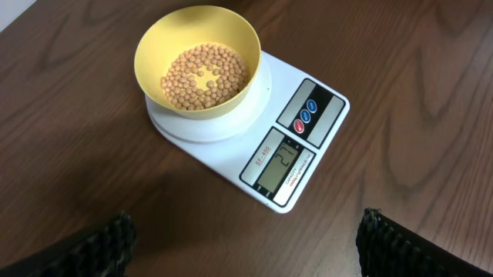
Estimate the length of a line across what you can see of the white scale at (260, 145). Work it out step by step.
Physical size ~ 14.9 cm
Opposite edges: (209, 167), (277, 59)
Size in the image = sqrt((277 - 209)**2 + (167 - 59)**2) = 128 px
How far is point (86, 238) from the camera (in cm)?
7.3
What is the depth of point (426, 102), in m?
0.297
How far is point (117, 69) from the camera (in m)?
0.331
